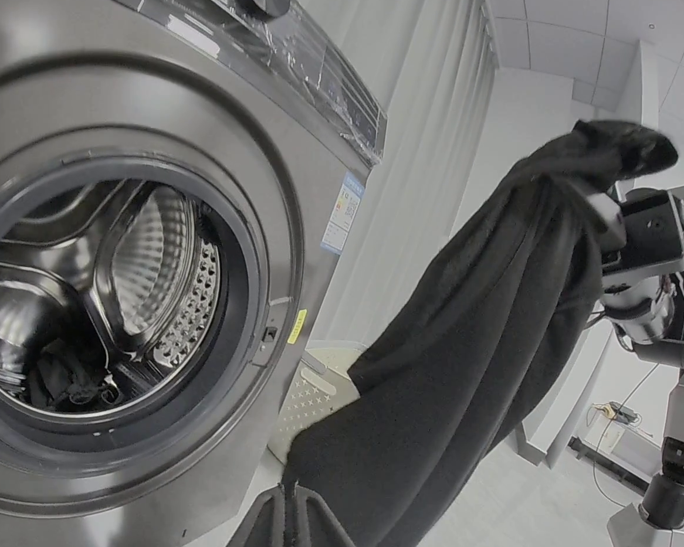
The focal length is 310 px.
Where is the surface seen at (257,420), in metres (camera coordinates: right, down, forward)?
(-0.133, 0.237, 0.441)

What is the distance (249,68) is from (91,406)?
437 millimetres

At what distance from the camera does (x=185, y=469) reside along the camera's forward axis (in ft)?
1.07

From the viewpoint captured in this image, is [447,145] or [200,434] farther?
[447,145]

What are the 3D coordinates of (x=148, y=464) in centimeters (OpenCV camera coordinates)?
(-24.0, 23.8, 28.5)

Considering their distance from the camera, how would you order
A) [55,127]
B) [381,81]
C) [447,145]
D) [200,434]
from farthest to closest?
[447,145] > [381,81] > [200,434] > [55,127]

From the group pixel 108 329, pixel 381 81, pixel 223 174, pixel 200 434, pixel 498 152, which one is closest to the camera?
pixel 223 174

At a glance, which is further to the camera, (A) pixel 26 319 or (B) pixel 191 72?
(A) pixel 26 319

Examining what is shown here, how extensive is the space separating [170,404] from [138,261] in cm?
31.3

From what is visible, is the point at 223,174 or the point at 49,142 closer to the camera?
the point at 49,142

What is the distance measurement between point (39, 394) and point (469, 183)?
3.08m

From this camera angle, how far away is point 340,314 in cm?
141.8

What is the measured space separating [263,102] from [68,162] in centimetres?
18.0

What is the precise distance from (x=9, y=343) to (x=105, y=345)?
18.2 centimetres

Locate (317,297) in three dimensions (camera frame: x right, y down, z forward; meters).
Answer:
(-0.037, 0.036, 0.467)

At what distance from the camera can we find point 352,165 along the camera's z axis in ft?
1.42

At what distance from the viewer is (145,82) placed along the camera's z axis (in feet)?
0.60

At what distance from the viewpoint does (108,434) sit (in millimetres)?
259

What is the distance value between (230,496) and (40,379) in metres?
0.41

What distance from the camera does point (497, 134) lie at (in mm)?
2678

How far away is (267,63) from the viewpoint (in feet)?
0.84

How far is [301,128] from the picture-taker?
32.5 cm

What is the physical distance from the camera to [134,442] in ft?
0.85
